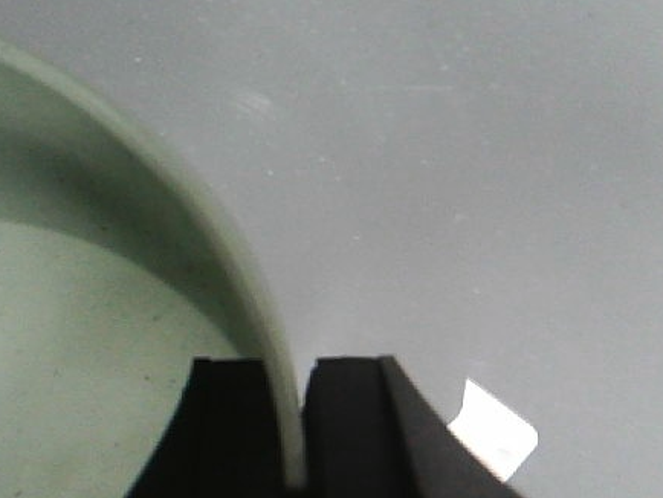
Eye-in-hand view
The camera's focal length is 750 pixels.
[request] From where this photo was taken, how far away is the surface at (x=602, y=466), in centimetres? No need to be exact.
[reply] approx. 18 cm
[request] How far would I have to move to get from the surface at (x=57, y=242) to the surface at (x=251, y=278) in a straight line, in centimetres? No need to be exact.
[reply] approx. 5 cm
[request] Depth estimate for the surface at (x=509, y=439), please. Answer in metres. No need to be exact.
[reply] approx. 0.18 m
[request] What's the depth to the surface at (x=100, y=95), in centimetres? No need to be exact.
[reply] approx. 17 cm
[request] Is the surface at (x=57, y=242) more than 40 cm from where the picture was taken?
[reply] no
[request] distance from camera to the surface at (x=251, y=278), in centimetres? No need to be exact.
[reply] approx. 18 cm
